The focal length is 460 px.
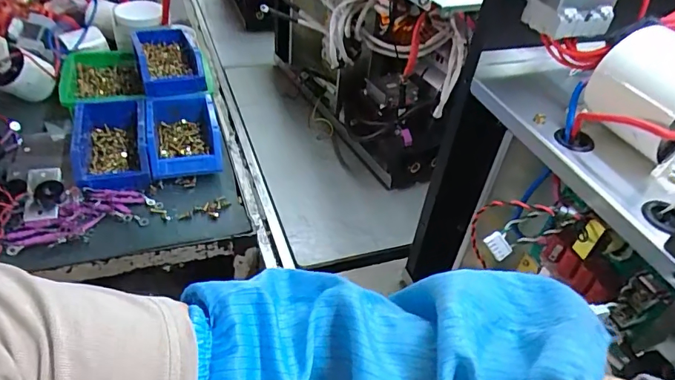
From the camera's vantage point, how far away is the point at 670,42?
0.343 meters

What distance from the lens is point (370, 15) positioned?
0.810 m

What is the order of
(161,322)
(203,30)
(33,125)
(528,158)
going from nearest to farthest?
(161,322) → (528,158) → (33,125) → (203,30)

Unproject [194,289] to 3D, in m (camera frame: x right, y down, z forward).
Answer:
(-0.081, 0.057, 0.263)

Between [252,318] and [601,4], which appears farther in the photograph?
[601,4]

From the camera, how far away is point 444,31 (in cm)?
78.4

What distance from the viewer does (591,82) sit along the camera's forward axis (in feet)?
1.191

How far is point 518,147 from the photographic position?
479mm

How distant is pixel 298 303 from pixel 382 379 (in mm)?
67

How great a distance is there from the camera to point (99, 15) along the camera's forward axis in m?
0.945

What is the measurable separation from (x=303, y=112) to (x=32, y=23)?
56.3 centimetres

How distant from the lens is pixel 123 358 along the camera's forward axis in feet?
0.695

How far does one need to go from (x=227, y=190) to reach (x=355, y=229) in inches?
8.49

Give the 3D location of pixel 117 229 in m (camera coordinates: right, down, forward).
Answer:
(-0.308, 0.056, 0.648)

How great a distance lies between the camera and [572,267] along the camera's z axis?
1.244 feet

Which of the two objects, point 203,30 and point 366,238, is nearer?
point 366,238

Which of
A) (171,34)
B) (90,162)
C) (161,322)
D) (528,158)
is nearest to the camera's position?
(161,322)

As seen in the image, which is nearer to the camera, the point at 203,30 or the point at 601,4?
the point at 601,4

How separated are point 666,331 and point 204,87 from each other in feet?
2.358

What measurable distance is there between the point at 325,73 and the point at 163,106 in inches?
15.16

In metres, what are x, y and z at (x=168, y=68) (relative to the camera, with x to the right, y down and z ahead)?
(-0.296, -0.213, 0.813)

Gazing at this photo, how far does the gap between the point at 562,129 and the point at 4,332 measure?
0.379 metres

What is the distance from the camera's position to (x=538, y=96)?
469 millimetres
